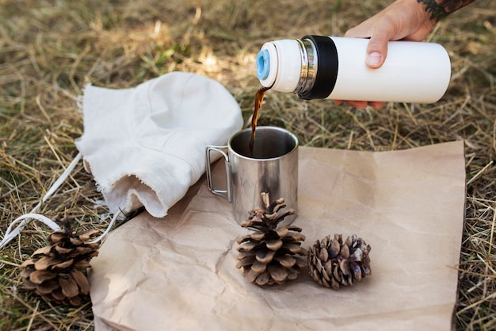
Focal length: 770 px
- the metal rim of mug at (x=262, y=128) camera depth (centimetres): 91.6
- the pine cone at (x=270, y=246) camera depth (centimetres): 78.7
- the white thermos flask camera depth (centimetres): 86.9
- the stainless steel mug at (x=258, y=170) camera depth (centimetres): 85.4
- the white cloth bag camera depth (centimetres): 98.0
- the white thermos flask width across (centimetres): 6.8
- the metal rim of mug at (x=262, y=128) max extent (centimetres): 8.2
- the white thermos flask max extent (centimetres): 21.8
